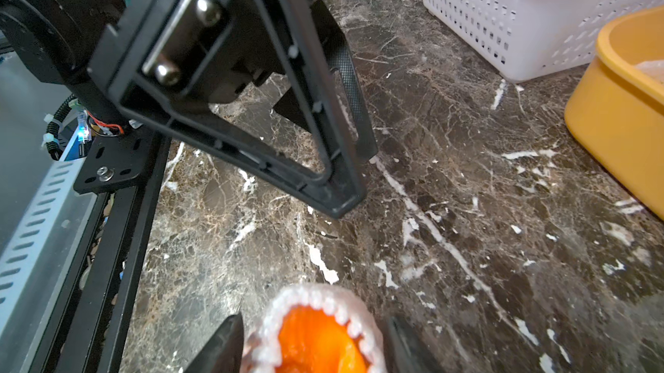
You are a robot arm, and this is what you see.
If the yellow tub at (609,125) were pushed a little toward the right edge of the frame, would it get farther from the centre? -> yes
Pulling the yellow tub at (609,125) toward the side edge of the photo it's closest to: left or right? -> right
